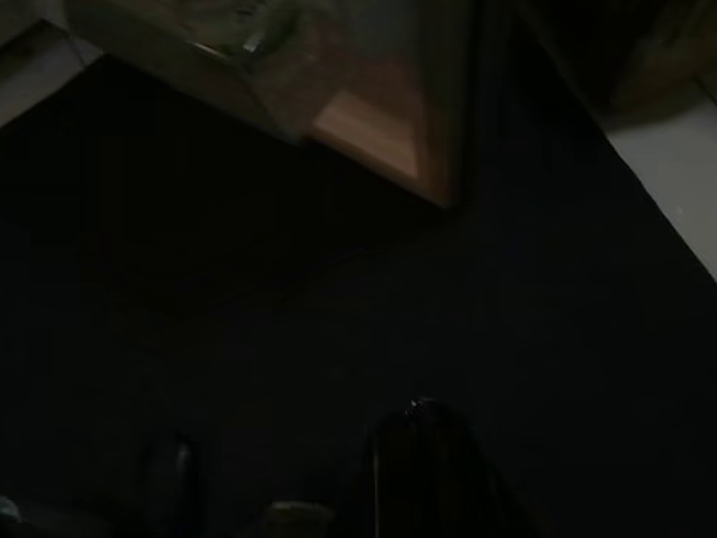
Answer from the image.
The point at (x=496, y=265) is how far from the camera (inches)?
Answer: 26.2 in
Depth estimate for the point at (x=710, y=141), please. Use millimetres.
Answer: 685 mm
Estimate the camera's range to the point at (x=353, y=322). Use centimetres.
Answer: 66.9 cm
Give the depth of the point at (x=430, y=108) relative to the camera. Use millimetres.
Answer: 447 mm
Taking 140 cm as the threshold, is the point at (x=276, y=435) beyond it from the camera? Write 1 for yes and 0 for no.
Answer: 0
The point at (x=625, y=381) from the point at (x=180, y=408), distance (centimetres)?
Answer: 47.8 cm
